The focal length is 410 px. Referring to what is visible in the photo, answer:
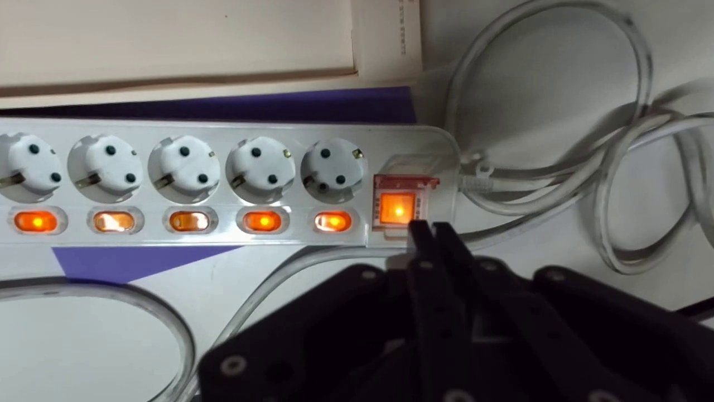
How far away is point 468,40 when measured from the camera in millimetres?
265

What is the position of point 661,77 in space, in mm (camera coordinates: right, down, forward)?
(211, -87, 285)

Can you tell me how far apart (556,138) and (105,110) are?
293 mm

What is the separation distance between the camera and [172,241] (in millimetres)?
242

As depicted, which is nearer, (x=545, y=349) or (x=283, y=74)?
(x=545, y=349)

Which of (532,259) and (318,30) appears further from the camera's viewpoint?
(532,259)

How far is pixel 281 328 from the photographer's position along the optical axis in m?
0.097

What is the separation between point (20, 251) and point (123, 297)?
7.2cm

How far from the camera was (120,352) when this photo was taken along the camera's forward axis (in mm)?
295

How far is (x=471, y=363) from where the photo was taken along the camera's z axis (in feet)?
0.255

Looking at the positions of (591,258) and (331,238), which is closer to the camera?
(331,238)

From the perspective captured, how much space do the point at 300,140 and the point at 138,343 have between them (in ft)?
0.642

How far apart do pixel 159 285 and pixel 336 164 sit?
15.2 centimetres

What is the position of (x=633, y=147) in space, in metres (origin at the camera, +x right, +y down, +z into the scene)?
(0.182, -0.037, 0.271)

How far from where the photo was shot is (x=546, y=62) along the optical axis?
10.78 inches

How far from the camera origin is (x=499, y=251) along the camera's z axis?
0.305 meters

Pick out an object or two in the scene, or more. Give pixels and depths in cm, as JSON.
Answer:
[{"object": "white power strip", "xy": [222, 192], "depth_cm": 23.6}, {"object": "large switch", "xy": [396, 207], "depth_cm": 24.8}]

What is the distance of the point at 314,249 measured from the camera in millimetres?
289
